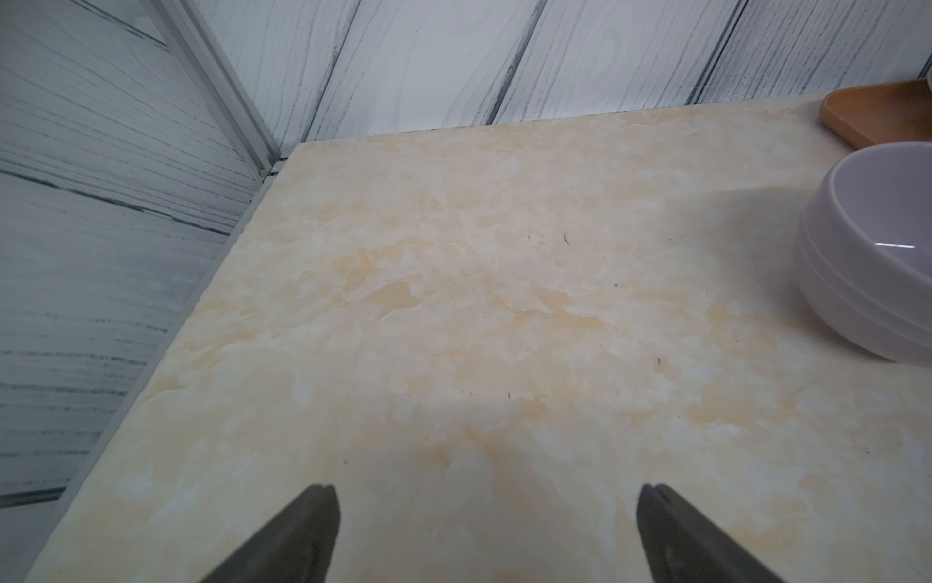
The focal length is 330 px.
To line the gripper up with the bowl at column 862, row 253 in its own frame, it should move 16.2cm to the right and 4.6cm up.
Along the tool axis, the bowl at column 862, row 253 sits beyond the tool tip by 7.0cm.
